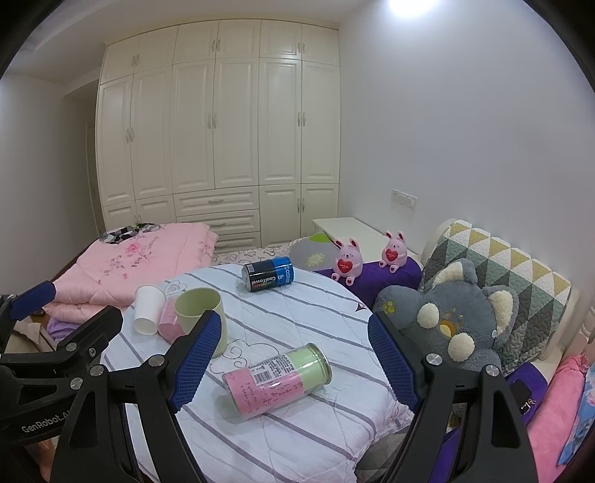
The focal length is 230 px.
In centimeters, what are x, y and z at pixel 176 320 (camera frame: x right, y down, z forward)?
(-20.3, 11.4, 34.8)

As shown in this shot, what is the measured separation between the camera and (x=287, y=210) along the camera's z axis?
7.033ft

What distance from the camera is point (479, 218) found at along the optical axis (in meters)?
0.790

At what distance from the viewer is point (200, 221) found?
1.951 meters

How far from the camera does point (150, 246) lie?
3.680ft

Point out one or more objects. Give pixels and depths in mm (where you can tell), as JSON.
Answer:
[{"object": "patterned cushion", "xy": [513, 268]}, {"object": "grey plush toy", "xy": [450, 320], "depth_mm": 600}]

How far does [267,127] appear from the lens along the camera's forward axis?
1799mm

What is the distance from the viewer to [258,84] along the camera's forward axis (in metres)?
1.606

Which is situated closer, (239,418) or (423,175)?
(239,418)

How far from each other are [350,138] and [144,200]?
6.360 ft

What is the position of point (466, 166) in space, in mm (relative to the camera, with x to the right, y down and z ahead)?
(830, -425, 805)

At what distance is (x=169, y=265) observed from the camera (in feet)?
3.275

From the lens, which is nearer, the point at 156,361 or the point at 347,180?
the point at 156,361

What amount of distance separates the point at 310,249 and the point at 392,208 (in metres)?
0.639

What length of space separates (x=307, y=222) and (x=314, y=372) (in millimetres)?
2040

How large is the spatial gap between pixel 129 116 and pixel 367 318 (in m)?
2.314

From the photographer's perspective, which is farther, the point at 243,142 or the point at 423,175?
the point at 243,142

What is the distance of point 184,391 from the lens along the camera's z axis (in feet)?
0.221
